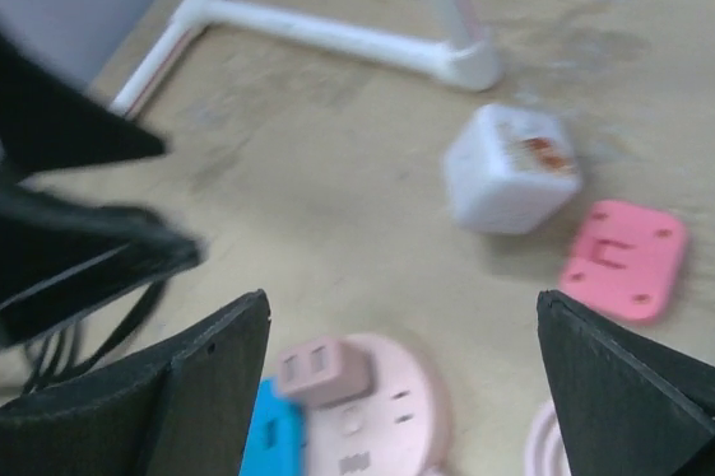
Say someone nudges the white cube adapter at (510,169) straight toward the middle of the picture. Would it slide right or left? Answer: left
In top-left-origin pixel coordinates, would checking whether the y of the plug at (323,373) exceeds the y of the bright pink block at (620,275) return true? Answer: yes
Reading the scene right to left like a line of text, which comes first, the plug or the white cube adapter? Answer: the white cube adapter
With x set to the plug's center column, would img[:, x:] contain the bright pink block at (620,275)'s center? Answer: yes
